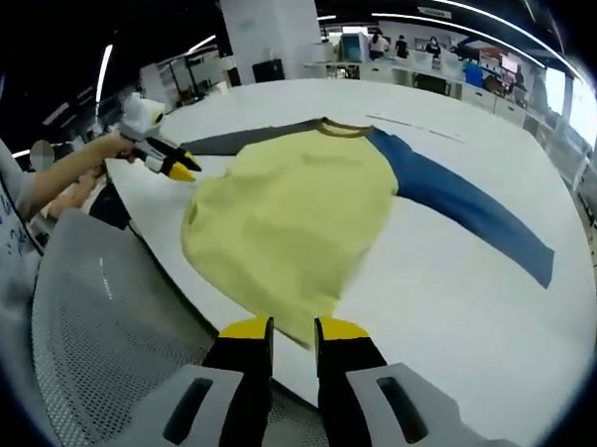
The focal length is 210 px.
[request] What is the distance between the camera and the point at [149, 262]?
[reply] 27.4 cm
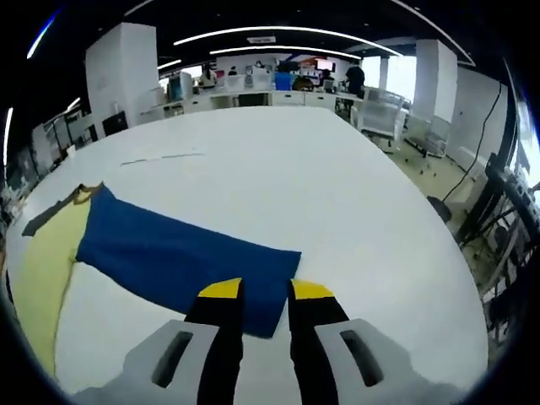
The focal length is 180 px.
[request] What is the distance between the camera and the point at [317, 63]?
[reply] 352.7 cm
